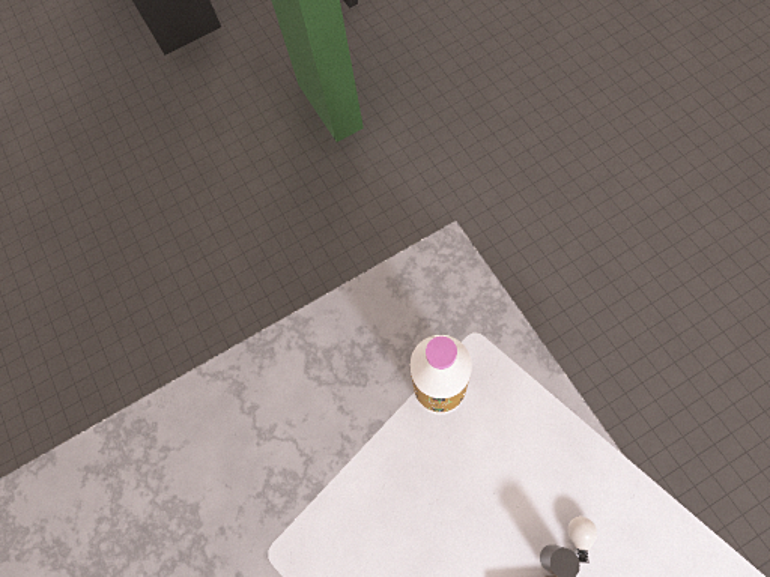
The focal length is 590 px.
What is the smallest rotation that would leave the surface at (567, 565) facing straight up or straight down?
0 deg.
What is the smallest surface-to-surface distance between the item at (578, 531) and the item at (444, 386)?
0.177 metres.
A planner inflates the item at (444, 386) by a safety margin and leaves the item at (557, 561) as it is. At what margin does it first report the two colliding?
0.181 metres.
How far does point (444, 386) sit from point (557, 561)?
0.214 metres.
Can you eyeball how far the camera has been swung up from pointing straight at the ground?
21 deg.
